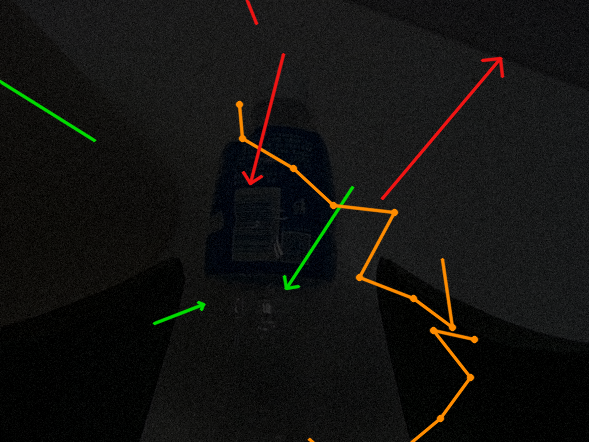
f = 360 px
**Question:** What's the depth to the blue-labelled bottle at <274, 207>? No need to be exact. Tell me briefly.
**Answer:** It's 16 cm away.

